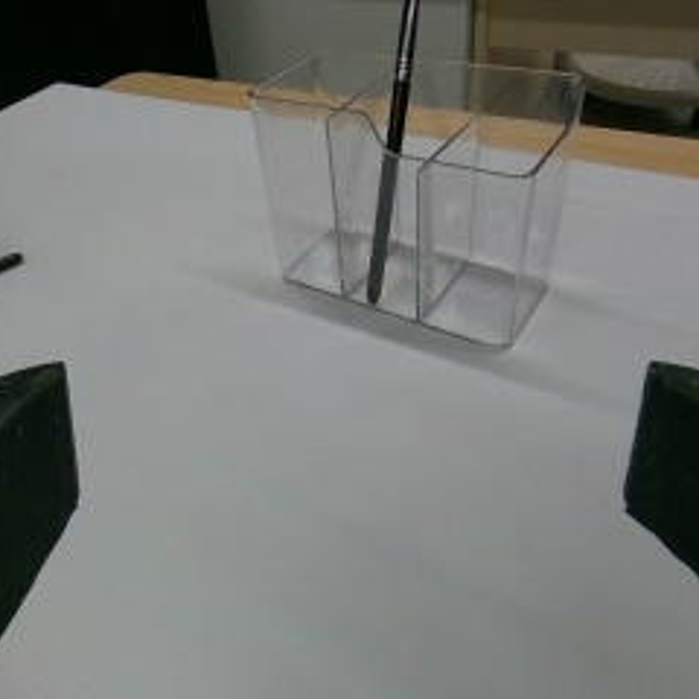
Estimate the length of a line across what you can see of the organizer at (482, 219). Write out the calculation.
Actual size ≈ 11.3 cm
Edges: (375, 309), (423, 63)
Size in the image = √((423 - 375)² + (309 - 63)²) = 251 px
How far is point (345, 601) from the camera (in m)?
0.206
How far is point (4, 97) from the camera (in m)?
1.309
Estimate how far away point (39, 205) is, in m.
0.447
